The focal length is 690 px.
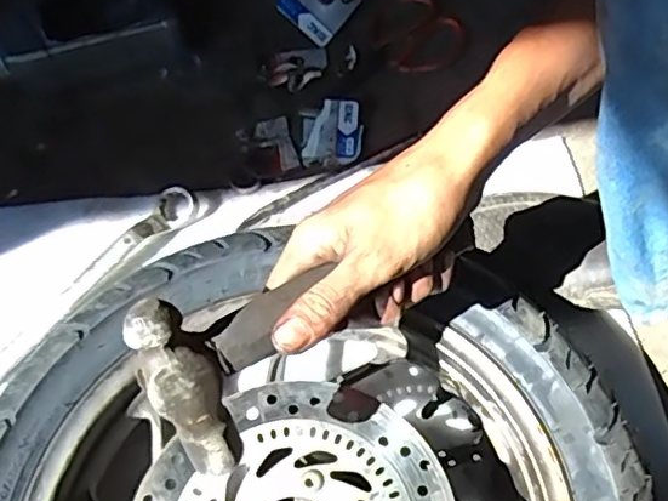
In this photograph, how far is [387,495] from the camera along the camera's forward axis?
0.44 m

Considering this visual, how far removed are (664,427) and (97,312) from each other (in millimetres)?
470

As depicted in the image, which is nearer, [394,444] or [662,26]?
[662,26]

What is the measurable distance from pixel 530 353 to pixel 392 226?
0.665ft

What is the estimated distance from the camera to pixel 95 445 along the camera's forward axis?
0.52m

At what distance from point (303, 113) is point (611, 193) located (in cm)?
39.4

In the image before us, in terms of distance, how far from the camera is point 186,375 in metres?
0.34

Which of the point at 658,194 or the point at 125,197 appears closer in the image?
the point at 658,194

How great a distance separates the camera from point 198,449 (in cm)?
36.1

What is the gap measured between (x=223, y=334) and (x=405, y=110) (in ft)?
1.42

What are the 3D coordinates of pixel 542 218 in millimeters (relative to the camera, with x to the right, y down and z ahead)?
(186, -27, 598)

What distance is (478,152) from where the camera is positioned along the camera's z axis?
35.7 cm

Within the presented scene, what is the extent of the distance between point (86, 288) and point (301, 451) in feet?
0.92

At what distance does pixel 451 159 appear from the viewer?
0.36 meters

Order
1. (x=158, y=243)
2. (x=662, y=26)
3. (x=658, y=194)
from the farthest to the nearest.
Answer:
(x=158, y=243), (x=658, y=194), (x=662, y=26)

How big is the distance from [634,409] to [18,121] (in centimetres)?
67.1

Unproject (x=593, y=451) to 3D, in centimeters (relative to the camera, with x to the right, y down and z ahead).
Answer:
(18.1, 14.0, 45.5)

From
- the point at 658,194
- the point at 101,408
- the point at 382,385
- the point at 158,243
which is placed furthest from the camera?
the point at 158,243

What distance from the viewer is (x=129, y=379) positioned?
20.55 inches

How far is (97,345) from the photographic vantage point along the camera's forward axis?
0.52 m

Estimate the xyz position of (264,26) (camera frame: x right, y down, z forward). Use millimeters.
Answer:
(-71, -238, 768)

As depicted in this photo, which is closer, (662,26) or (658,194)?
(662,26)

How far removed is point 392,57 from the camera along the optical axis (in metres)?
0.75
